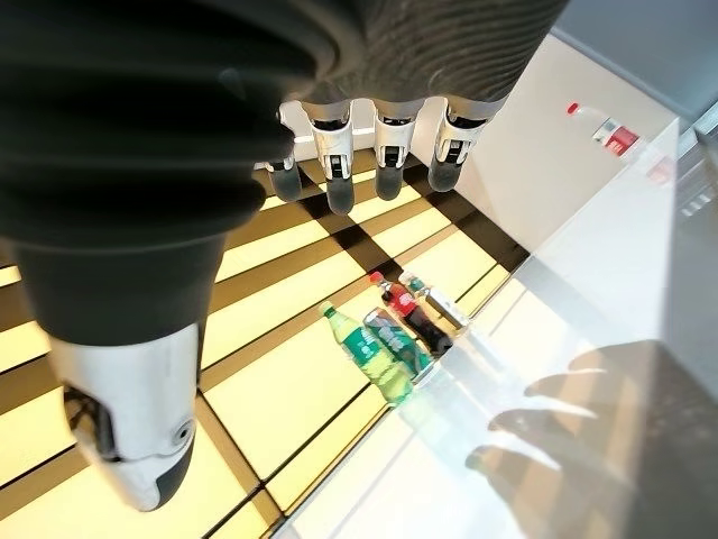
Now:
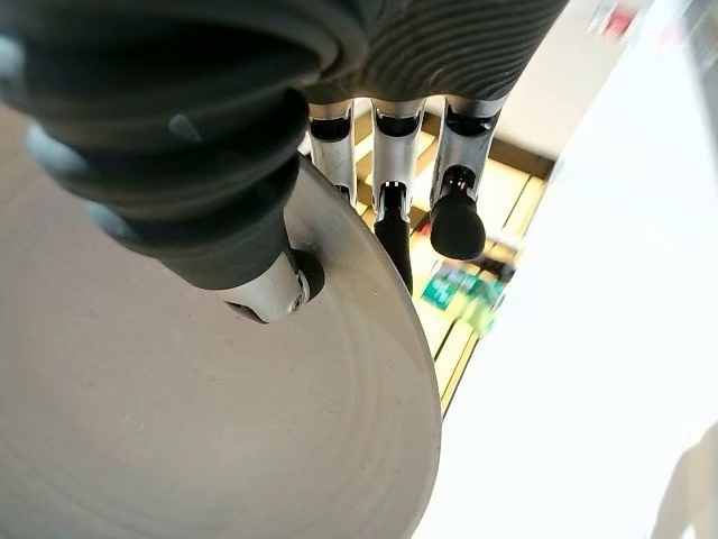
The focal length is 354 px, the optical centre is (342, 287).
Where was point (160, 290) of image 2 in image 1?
out of view
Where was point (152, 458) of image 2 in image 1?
out of view
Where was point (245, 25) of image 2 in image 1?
on the gripper
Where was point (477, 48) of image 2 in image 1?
on the gripper
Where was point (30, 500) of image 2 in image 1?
out of view
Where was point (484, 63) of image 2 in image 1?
on the gripper
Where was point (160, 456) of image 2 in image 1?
out of view
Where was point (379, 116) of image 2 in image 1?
on the gripper
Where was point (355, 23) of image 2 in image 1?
on the gripper
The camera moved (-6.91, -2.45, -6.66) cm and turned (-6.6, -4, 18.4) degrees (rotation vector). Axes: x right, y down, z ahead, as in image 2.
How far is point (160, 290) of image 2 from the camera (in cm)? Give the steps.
Same point in image 1: out of view, so can't triangulate
Depth ≈ 14.0 cm
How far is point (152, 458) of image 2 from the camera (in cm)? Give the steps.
Same point in image 1: out of view, so can't triangulate
Depth ≈ 16.0 cm
